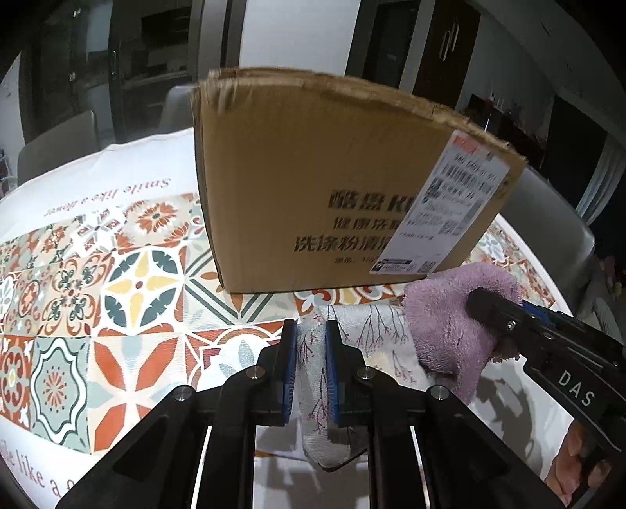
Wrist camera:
Pixel [181, 356] is at a depth of 143 millimetres.
Pixel [361, 417] has a depth from the camera of 63 millimetres.
A straight line from pixel [361, 417] to the bench located at [117, 274] would be 230 millimetres long.
Looking at the purple towel located at [450, 313] and the bench located at [117, 274], what sits nearer the lens is the purple towel.
The actual distance between pixel [246, 275] and the purple towel located at [450, 313] is close to 137 millimetres.
For pixel [282, 448] versus pixel [246, 275], closer to the camera is pixel [282, 448].
